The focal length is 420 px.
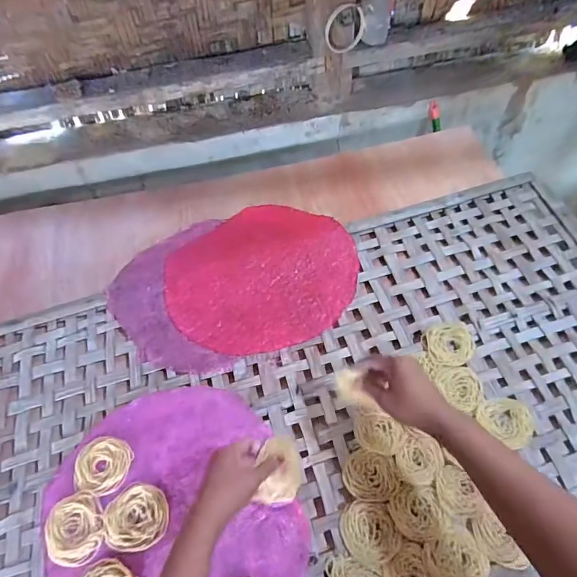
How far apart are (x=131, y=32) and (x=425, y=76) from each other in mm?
747

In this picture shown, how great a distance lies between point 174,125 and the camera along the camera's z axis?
3.349ft

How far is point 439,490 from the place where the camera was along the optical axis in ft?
1.861

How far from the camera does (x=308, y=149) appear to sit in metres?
1.070

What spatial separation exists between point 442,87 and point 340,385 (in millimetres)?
950

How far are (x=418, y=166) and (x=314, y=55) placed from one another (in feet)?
1.128

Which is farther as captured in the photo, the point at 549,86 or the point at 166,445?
the point at 549,86

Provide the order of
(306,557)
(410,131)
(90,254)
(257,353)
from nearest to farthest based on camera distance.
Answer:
(306,557)
(257,353)
(90,254)
(410,131)

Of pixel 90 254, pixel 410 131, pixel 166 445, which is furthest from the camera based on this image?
pixel 410 131

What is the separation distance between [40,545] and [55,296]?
0.421 metres

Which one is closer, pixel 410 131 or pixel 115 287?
pixel 115 287

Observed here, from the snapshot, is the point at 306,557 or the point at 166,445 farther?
the point at 166,445

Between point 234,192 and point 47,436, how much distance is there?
585 millimetres

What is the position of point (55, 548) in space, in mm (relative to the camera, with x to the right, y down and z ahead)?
(-306, 342, 555)

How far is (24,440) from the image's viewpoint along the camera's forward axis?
64.5 cm

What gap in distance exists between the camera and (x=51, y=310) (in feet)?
2.557

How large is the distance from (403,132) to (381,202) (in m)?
0.318

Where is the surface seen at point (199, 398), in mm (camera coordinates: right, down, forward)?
(-138, 172, 655)

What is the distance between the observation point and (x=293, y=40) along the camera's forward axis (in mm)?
1005

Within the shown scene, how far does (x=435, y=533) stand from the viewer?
1.767ft

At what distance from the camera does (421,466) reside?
0.583m

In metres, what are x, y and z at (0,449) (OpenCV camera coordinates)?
(-0.434, 0.244, 0.640)

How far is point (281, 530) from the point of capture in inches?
21.67
